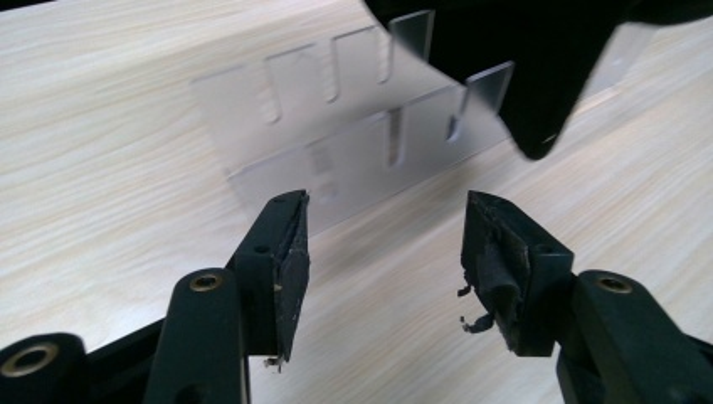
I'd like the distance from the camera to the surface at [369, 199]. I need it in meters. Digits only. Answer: 0.205
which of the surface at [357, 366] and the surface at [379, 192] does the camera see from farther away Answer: surface at [379, 192]
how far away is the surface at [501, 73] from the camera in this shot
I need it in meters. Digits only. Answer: 0.183
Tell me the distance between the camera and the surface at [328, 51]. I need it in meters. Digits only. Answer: 0.201
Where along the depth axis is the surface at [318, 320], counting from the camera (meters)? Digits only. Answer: 0.174
